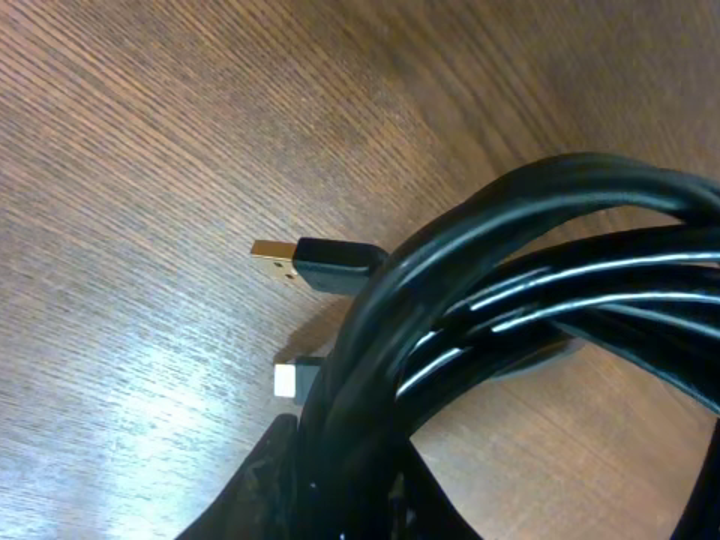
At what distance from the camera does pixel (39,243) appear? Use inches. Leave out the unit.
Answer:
6.2
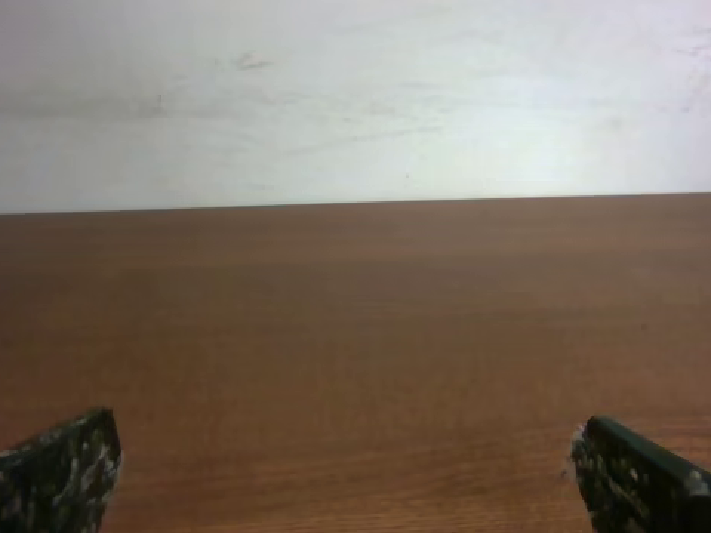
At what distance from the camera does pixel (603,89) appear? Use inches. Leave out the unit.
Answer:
23.3
